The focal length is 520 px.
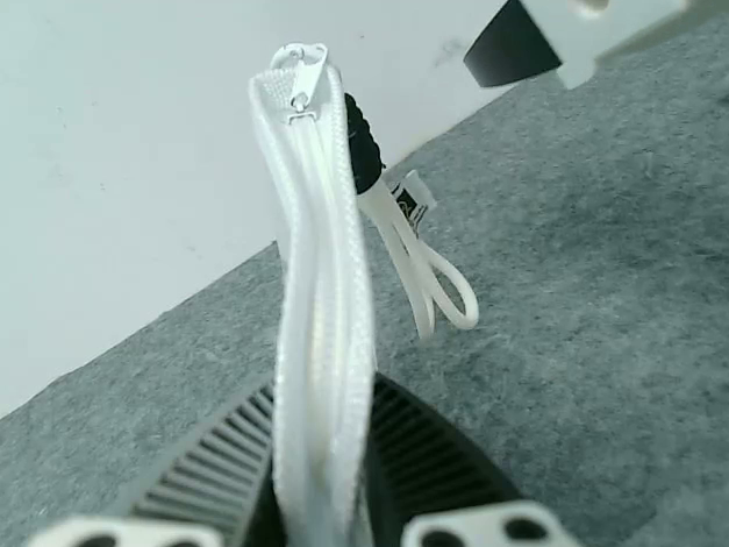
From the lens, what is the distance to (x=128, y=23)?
16.10 inches

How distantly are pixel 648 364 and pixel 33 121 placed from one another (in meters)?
0.455

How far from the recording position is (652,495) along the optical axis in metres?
0.235

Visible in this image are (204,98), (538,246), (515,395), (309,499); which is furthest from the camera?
(204,98)

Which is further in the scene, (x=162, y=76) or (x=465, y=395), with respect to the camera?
(x=162, y=76)

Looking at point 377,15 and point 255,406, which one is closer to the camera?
point 255,406

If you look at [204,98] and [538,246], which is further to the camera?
[204,98]

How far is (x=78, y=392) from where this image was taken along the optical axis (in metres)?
0.465

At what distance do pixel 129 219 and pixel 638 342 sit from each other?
409 mm

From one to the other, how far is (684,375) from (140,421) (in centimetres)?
37.1

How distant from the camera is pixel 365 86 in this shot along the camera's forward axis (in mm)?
527

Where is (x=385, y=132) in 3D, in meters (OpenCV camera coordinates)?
(0.022, -0.150, 0.557)

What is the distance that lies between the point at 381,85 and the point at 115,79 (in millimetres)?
247

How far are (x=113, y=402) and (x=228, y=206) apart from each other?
0.656 ft

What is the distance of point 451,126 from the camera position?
592 mm

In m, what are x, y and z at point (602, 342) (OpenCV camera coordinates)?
(0.139, 0.040, 0.308)

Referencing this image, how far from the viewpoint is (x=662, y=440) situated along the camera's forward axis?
252 millimetres

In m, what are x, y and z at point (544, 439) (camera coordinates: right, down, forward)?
(0.094, 0.086, 0.275)

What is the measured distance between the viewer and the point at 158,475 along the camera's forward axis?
86mm

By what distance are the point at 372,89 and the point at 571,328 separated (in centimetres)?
32.4

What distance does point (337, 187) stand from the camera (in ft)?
0.408

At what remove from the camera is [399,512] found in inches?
3.14

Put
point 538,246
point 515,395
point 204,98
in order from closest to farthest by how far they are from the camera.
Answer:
point 515,395 < point 538,246 < point 204,98
